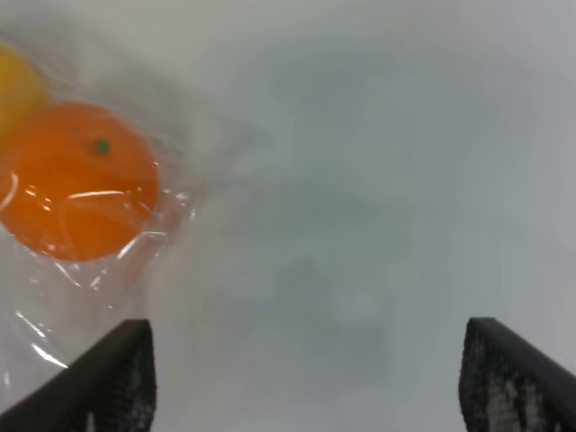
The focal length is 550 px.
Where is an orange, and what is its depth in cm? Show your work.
Pixel: (79, 178)
Endpoints: (79, 103), (79, 260)
Apparent span = 260 - 103 = 157 px
True span ≈ 7.6 cm
Depth = focal length × true span / apparent span = 550 × 7.6 / 157 = 26.6 cm
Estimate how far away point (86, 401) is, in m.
0.09
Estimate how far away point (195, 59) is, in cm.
33.0
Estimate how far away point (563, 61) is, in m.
0.30
